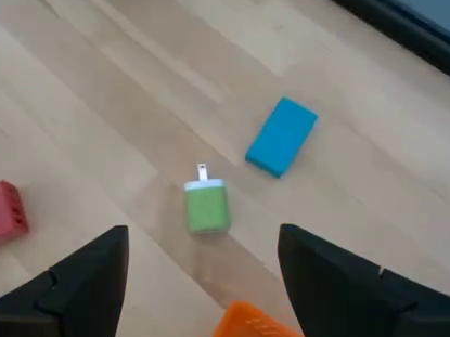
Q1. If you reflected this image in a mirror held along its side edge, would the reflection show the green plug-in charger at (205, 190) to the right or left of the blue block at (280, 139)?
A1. Right

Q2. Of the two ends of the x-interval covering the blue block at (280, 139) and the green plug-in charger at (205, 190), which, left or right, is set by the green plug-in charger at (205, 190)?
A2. Left

